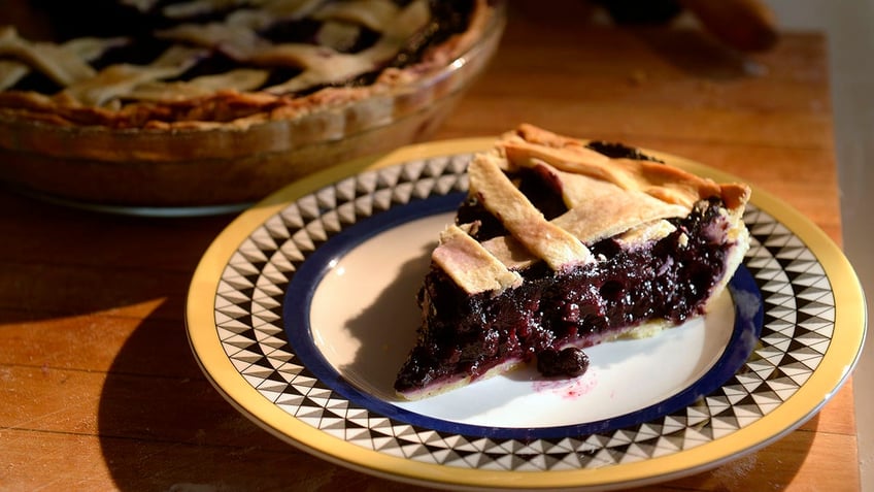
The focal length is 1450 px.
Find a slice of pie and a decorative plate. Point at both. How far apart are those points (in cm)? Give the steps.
Slice of pie: at (568, 258), depth: about 44.6 cm
Decorative plate: at (362, 320), depth: about 47.3 cm
Gap across the image: about 6.8 cm
Depth gap = 47.3 - 44.6 = 2.7 cm
Straight-line distance = sqrt(gap across the image^2 + depth gap^2) = sqrt(6.8^2 + 2.7^2) = 7.3 cm
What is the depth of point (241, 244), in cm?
48.4
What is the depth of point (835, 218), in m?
0.546
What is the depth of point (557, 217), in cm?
46.6
